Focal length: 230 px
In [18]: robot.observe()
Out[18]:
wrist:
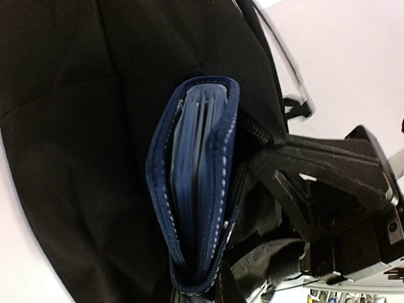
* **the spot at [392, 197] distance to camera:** 9.5 centimetres
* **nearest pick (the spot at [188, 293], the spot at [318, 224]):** The spot at [188, 293]
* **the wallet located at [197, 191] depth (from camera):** 6.6 centimetres
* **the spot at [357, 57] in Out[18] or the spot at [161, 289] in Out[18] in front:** The spot at [161, 289] in Out[18]
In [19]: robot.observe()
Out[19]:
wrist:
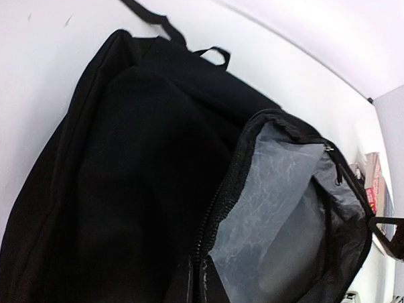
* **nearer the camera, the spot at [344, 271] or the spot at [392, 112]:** The spot at [344, 271]
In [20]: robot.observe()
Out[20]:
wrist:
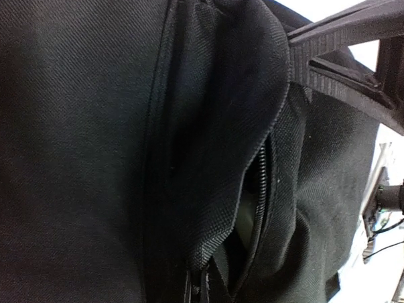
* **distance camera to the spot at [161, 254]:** 10.1 centimetres
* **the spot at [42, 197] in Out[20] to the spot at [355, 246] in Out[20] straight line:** 50.3 centimetres
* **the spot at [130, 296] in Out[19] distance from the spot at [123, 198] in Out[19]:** 8.4 centimetres
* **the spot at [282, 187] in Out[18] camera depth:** 12.2 centimetres
